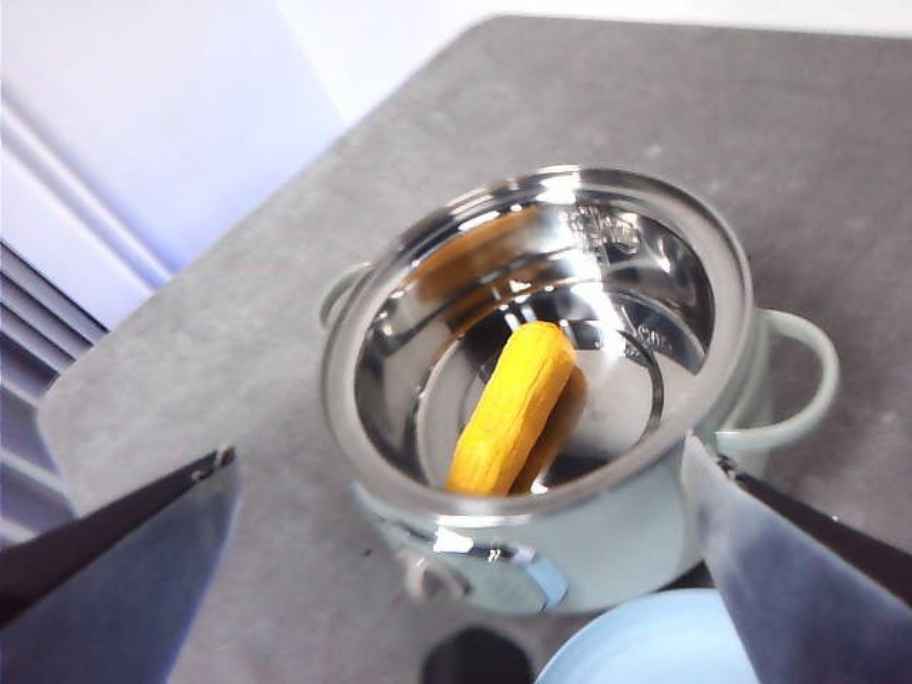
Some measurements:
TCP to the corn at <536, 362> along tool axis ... 233 mm.
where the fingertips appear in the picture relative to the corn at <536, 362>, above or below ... Below.
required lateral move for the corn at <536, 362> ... Right.
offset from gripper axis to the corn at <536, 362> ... 42 mm right, 77 mm down.
